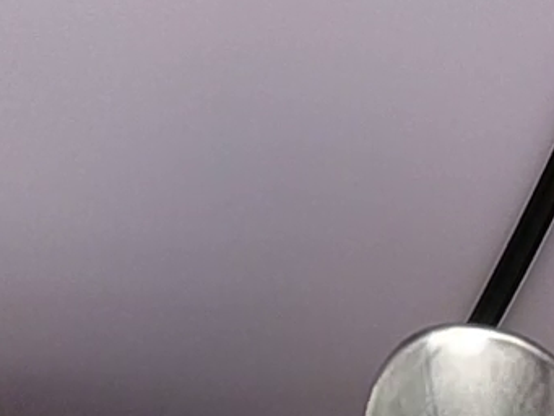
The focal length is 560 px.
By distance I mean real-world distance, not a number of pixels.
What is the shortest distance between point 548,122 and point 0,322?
0.631 meters

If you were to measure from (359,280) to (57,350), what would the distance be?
1.032ft

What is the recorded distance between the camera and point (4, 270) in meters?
0.398

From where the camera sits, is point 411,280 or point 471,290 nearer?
point 411,280

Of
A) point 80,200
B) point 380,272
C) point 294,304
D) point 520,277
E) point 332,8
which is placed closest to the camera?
point 80,200

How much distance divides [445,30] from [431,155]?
131 millimetres

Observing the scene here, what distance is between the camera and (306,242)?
53.1 cm

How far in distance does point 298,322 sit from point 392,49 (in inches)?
11.29

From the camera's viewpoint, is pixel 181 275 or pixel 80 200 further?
pixel 181 275

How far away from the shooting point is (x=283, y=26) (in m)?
0.428

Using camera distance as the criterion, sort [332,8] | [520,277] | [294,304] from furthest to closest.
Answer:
1. [520,277]
2. [294,304]
3. [332,8]

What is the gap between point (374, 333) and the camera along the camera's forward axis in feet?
2.089

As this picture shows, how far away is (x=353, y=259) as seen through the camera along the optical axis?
1.866ft

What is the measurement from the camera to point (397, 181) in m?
0.552

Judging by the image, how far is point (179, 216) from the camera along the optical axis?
0.456 meters

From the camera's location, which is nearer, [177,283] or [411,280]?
[177,283]

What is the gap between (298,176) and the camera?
0.495 m

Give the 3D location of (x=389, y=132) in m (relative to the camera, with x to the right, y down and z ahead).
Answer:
(0.105, -0.073, 0.522)

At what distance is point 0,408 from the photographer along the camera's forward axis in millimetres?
439

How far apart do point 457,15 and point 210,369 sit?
423 millimetres

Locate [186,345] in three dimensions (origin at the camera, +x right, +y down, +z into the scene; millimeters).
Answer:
(-87, 128, 512)

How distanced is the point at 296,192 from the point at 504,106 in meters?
0.266

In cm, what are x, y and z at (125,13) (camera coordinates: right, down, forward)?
(-10.8, -13.7, 36.9)
